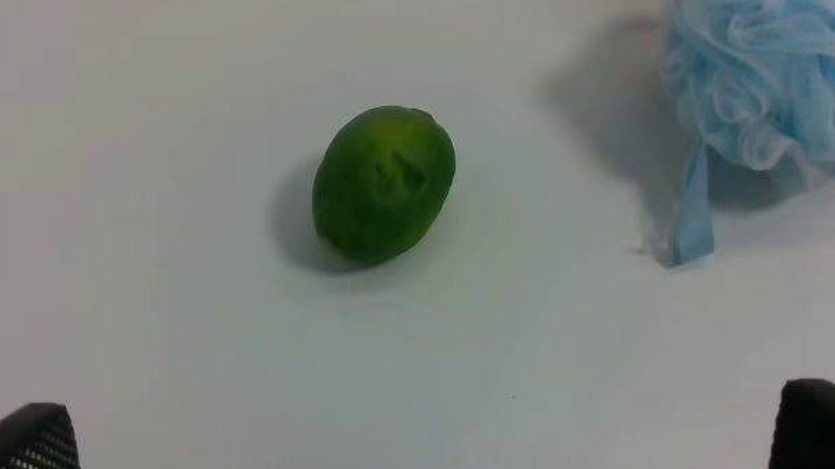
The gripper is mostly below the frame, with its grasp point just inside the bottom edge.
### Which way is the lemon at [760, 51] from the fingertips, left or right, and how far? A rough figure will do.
Right by 127 millimetres

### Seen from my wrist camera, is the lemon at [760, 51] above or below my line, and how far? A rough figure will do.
Up by 28 millimetres

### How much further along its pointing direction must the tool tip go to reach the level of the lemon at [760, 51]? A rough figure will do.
190 millimetres

